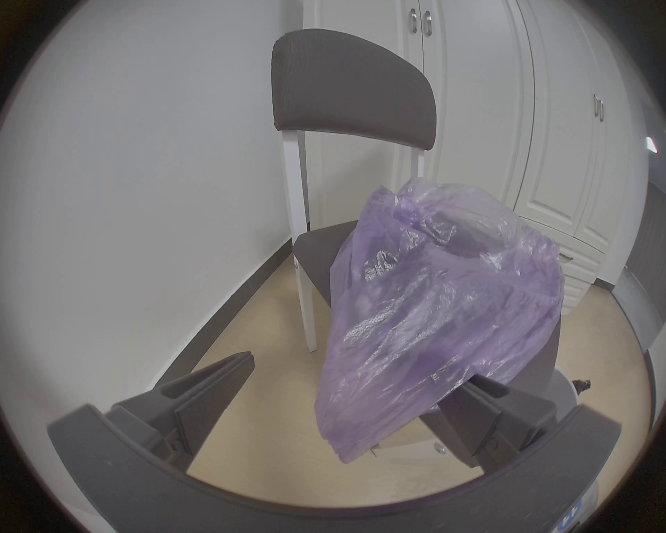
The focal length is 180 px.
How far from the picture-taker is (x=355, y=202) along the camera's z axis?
65.8 centimetres

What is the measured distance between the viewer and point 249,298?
768mm

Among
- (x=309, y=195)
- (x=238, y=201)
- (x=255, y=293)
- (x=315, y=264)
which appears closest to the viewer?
(x=315, y=264)

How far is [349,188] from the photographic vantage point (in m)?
0.63

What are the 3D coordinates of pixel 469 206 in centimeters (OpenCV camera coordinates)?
(20.2, -9.0, 21.8)

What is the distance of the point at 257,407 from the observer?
1.345 ft

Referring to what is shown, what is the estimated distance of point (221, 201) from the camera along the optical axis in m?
0.54

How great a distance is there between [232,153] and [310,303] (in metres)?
0.58

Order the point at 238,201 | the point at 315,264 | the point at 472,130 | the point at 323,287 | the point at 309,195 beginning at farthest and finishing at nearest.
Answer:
the point at 309,195 > the point at 238,201 > the point at 472,130 > the point at 315,264 > the point at 323,287

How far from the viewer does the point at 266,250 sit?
0.85 meters

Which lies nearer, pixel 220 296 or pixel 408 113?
pixel 408 113

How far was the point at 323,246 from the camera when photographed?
258 mm

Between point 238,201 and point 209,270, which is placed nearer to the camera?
point 209,270

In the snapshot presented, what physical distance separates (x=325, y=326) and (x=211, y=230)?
20.80 inches

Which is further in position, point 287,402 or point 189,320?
point 189,320

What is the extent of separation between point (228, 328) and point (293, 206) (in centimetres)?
59.8

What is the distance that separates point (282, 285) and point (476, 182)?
90.5 centimetres

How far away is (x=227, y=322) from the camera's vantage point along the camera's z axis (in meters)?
0.64

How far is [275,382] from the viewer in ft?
1.57

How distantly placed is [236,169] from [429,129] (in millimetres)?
624

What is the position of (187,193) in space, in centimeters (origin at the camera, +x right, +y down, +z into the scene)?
(-41.8, -21.5, 40.7)

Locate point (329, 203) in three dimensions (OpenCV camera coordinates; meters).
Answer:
(-0.015, -0.256, 0.691)

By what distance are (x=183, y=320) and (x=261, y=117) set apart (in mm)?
818
